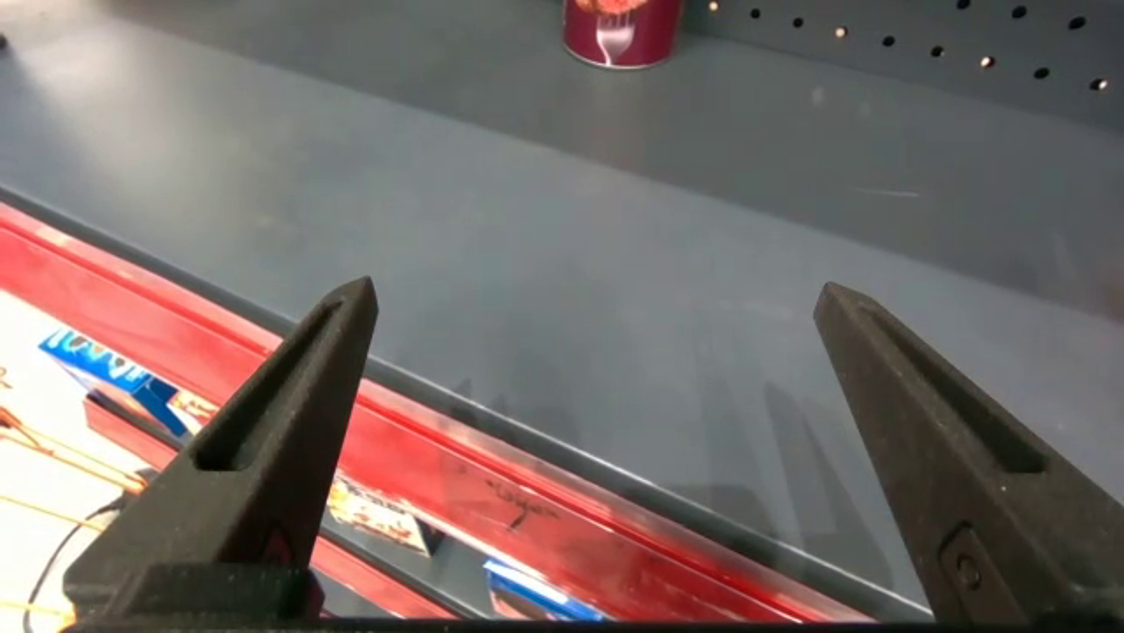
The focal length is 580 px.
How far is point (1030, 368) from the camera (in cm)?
19.9
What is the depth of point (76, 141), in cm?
27.9
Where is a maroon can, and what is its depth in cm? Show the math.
Location: (619, 34)
Edges: (564, 34), (675, 34)
Size in pixels = 675 - 564 = 111 px
True size ≈ 6.3 cm
Distance = focal length * true size / size in pixels = 580 * 6.3 / 111 = 32.9 cm
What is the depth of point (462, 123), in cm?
28.5
